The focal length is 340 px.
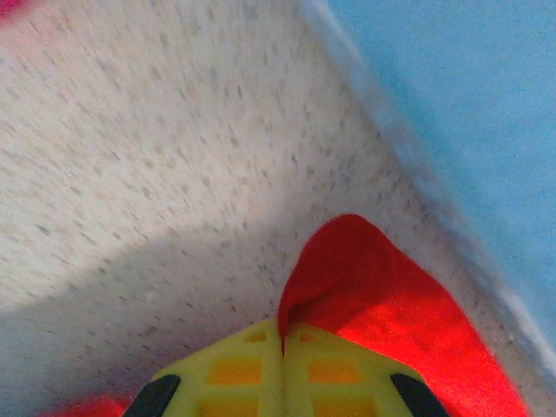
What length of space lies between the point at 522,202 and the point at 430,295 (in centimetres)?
5.4

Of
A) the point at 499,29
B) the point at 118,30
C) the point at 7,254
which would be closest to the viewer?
the point at 499,29

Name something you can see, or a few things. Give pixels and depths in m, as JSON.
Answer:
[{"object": "red shirt", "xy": [373, 278], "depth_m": 0.148}]

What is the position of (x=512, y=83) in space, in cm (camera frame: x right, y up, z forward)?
(9.2, 5.1, 13.3)

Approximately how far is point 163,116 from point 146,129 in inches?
0.41

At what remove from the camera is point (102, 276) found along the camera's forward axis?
0.559 feet

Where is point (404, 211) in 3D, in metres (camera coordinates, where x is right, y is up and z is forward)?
(0.054, 0.000, 0.147)

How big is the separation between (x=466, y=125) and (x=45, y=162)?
0.193 m

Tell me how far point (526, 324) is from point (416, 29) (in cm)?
13.4

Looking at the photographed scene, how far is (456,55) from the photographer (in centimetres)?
13.4

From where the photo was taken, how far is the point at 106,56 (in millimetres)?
153

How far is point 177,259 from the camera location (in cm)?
16.4

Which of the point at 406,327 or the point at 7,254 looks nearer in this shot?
the point at 406,327

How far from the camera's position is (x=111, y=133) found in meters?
0.158

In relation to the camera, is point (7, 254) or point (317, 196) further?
point (7, 254)

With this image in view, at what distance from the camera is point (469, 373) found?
0.150m

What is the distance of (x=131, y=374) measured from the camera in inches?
6.97

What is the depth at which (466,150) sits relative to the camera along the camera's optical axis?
13.9 centimetres
